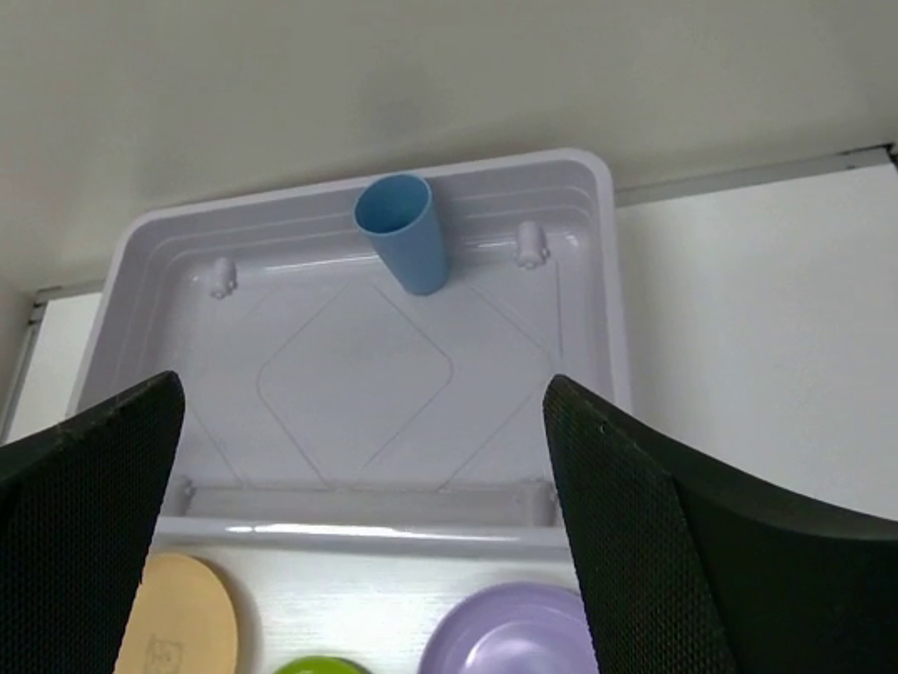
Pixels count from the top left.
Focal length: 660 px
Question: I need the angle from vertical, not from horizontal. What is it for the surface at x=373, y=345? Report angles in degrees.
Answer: 90

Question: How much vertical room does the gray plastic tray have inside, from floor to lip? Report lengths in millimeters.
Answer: 108

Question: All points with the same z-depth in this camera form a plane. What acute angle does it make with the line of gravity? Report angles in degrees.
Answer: 61

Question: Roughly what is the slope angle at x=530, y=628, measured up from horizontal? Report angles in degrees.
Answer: 1

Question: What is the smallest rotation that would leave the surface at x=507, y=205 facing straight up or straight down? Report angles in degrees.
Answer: 83

